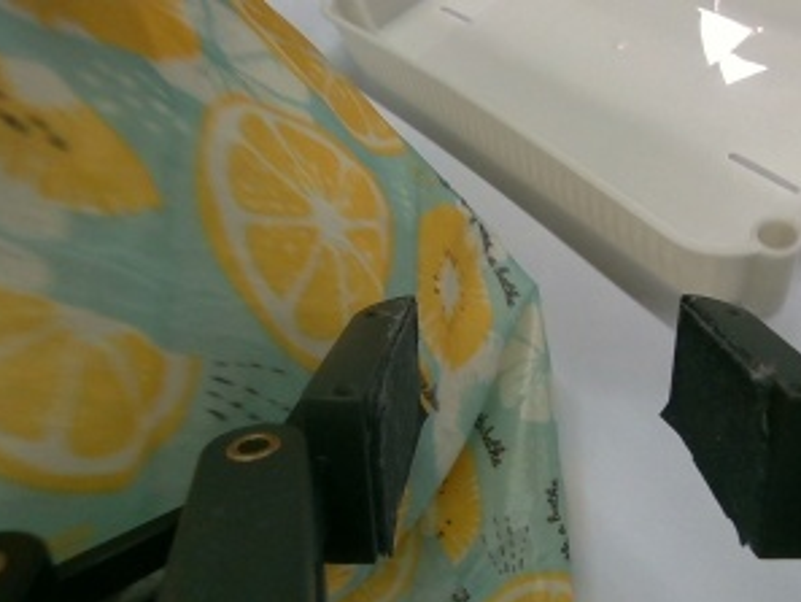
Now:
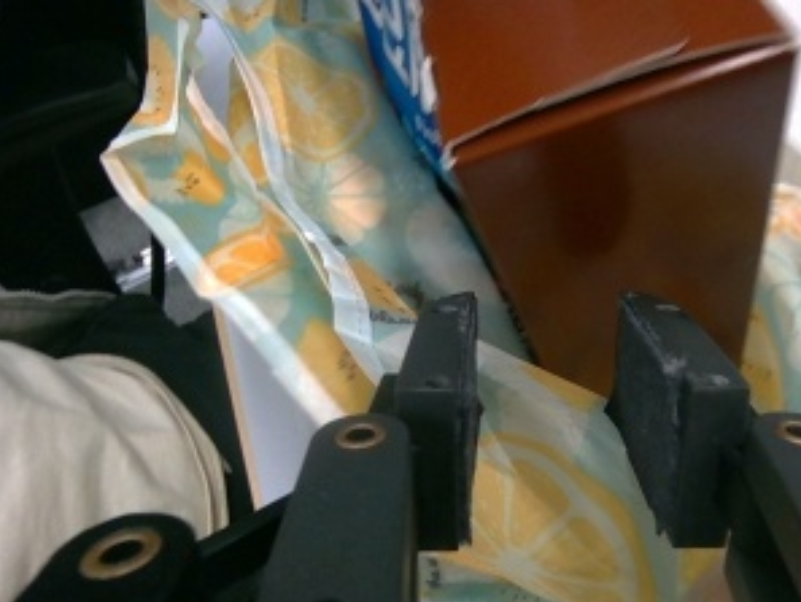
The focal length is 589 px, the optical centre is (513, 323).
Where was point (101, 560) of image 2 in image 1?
on the gripper
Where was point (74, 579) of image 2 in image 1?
on the gripper
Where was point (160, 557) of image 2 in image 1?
on the gripper
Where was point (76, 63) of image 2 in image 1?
out of view
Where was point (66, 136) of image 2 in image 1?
out of view
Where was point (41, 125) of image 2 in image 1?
out of view
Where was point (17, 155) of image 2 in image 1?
out of view
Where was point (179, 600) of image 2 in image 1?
on the gripper
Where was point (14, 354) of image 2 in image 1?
out of view
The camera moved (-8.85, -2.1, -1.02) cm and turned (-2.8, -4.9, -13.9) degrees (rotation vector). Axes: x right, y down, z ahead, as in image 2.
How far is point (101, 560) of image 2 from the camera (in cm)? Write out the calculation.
In image 1: it moves with the camera, so can't triangulate
Depth ≈ 5.6 cm
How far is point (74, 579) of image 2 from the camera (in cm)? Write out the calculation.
In image 1: it moves with the camera, so can't triangulate
Depth ≈ 5.3 cm
